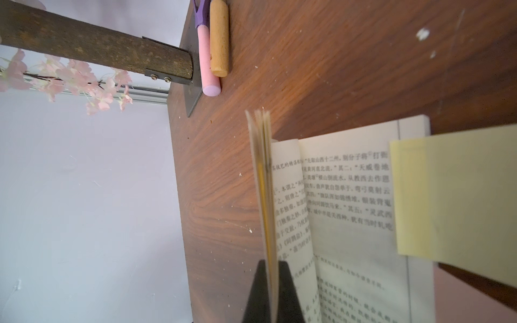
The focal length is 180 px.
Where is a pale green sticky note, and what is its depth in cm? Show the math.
Location: (455, 172)
Edge pixels: (453, 133), (453, 265)
Span in the image = 265 - 133 = 132 px
Physical span ~ 5.5 cm
Depth = focal length * physical span / span in the image = 180 * 5.5 / 132 = 7.5 cm
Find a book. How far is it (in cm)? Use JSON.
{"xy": [324, 178], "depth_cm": 13.1}
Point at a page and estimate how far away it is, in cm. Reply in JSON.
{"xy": [293, 229], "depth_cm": 12.5}
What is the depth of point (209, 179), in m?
0.332
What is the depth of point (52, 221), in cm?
46.3
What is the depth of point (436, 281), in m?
0.087
